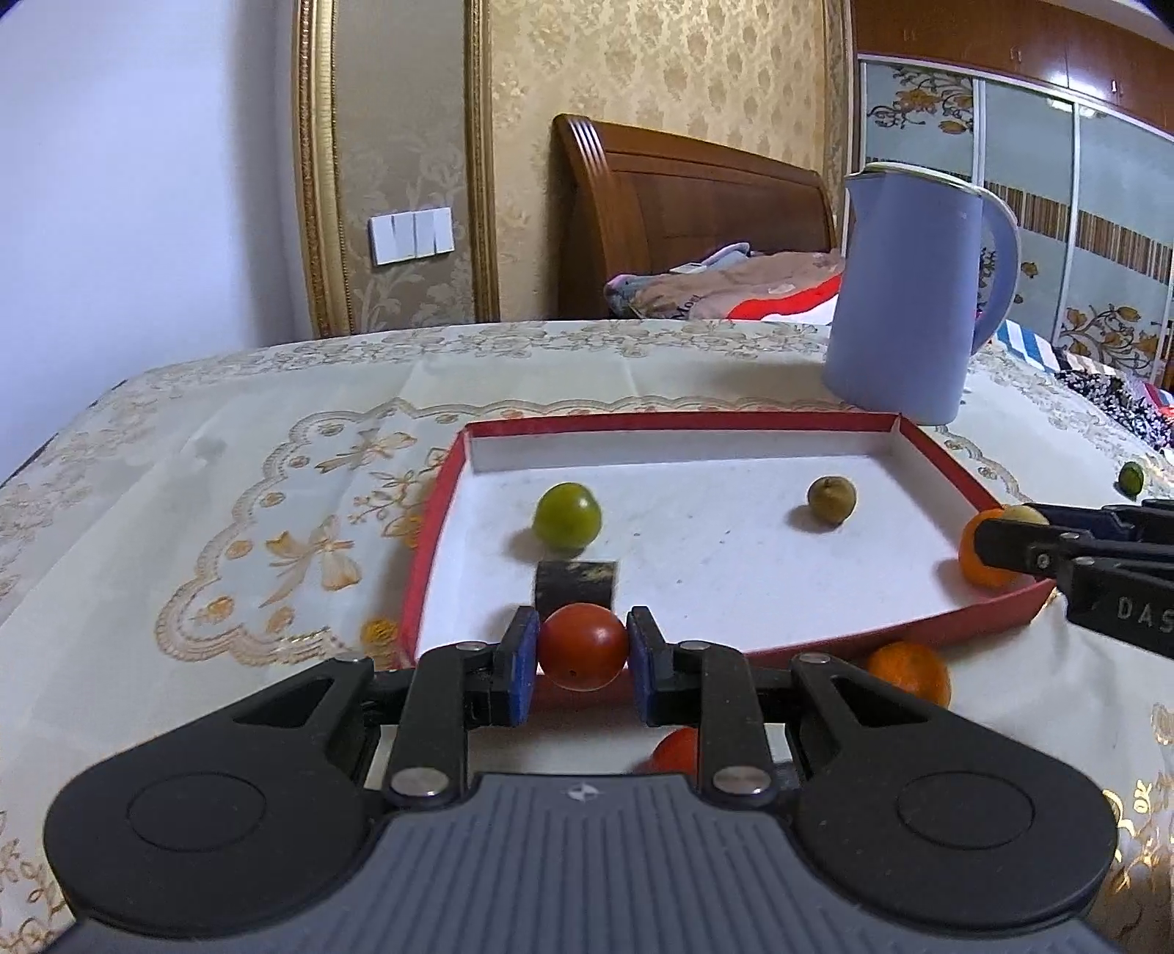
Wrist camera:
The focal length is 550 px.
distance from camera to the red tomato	13.4 centimeters
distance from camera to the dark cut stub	22.1 centimeters
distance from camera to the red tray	25.5 centimeters
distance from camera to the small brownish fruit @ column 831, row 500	29.4 centimeters
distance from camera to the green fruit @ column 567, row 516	27.5 centimeters
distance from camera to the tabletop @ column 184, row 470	36.1 centimeters
